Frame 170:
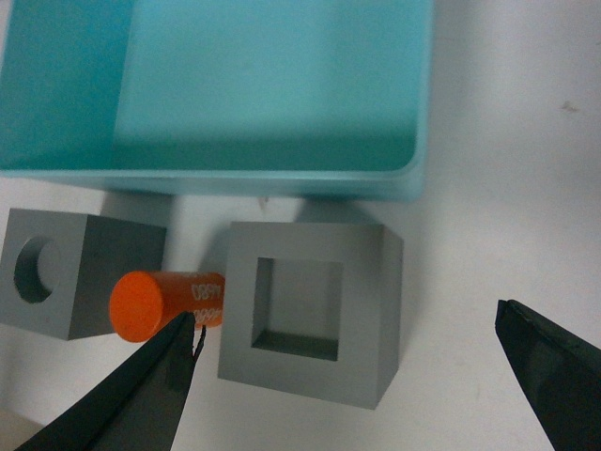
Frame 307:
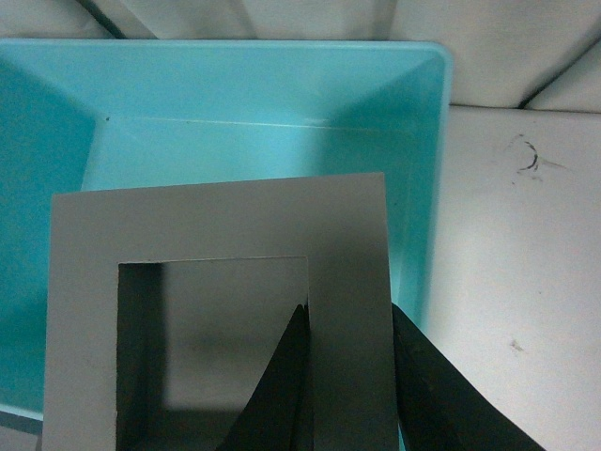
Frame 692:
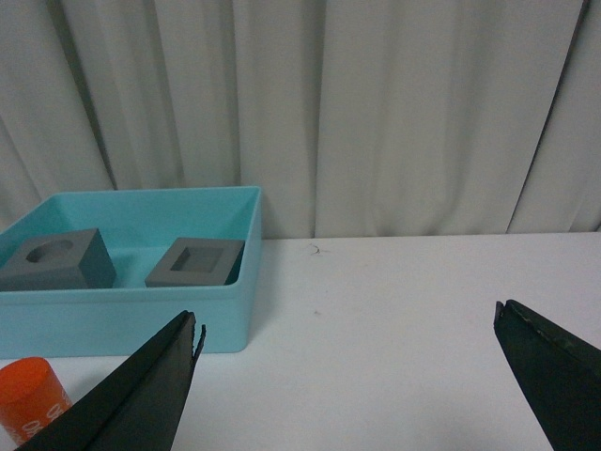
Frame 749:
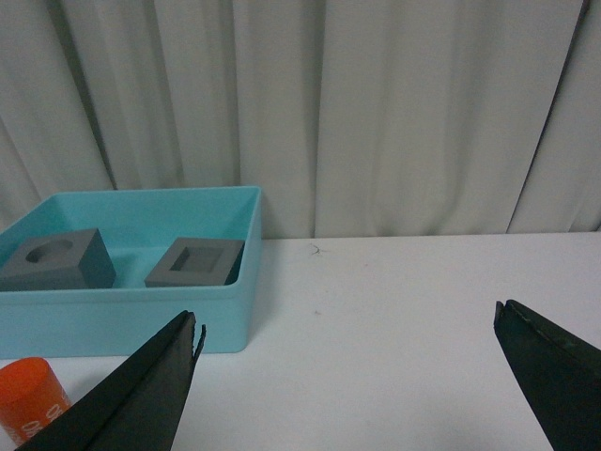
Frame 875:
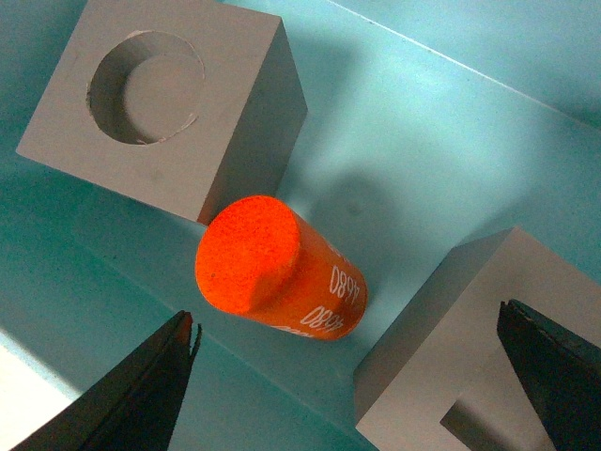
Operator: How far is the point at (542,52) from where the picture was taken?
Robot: 7.4 inches
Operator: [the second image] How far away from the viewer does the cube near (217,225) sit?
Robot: 3.6 inches
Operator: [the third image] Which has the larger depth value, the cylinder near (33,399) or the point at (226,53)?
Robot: the point at (226,53)
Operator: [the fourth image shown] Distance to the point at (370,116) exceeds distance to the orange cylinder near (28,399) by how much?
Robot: 8.1 inches
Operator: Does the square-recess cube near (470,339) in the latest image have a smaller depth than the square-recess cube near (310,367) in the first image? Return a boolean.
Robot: true
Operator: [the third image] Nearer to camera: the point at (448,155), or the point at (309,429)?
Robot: the point at (309,429)
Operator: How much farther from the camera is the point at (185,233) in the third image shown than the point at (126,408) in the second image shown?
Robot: 19.6 inches
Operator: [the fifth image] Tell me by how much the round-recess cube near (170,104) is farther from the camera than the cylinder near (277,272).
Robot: 2.1 inches
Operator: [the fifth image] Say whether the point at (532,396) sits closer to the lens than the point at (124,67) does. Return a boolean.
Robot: true
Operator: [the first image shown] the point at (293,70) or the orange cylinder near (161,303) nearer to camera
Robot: the orange cylinder near (161,303)
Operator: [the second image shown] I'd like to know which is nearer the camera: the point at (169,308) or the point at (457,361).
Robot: the point at (169,308)
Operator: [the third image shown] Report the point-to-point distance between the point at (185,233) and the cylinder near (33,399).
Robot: 12.8 inches
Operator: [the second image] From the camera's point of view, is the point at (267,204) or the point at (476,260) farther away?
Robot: the point at (476,260)
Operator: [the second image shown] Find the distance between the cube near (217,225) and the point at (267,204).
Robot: 0.5 inches
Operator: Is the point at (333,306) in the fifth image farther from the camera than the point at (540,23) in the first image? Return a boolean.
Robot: false
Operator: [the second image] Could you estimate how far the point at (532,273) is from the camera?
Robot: 10.7 inches
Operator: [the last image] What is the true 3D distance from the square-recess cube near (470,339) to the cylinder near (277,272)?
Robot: 2.8 inches
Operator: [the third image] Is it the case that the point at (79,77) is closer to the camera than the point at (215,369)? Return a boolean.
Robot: false
